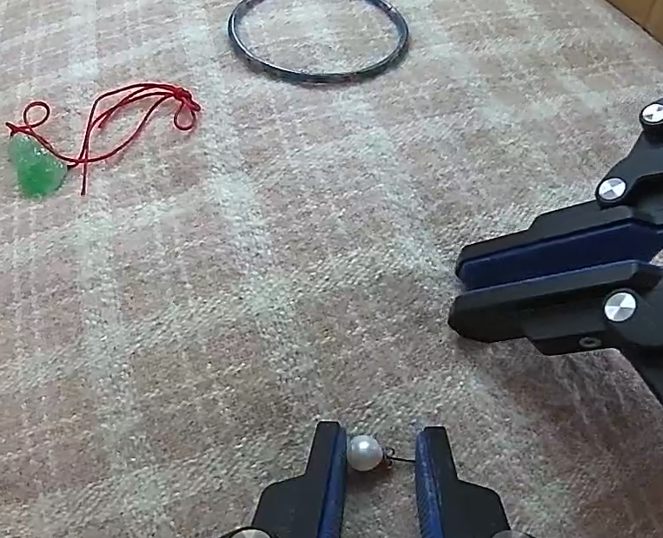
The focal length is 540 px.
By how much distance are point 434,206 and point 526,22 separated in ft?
0.391

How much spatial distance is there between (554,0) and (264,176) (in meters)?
0.176

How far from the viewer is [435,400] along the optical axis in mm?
128

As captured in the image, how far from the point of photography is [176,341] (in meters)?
0.133

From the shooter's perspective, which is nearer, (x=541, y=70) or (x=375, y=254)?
(x=375, y=254)

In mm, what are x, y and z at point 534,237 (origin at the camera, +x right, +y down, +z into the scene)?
(51, -8, 127)

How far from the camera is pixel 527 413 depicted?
0.415 feet

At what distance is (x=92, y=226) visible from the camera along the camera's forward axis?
150 mm

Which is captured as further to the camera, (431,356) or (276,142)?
(276,142)

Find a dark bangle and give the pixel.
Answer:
[319,34]

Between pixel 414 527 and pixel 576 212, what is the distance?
86 mm

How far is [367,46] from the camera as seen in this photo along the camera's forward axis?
0.194 m

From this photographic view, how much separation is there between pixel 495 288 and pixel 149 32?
0.169m

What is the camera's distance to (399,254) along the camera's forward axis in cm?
14.8

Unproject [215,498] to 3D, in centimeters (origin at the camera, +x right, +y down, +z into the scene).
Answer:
(-2.8, 5.3, 11.4)

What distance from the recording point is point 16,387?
0.406 ft

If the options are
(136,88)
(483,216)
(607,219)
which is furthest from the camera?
(136,88)

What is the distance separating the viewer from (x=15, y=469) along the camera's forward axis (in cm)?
11.3
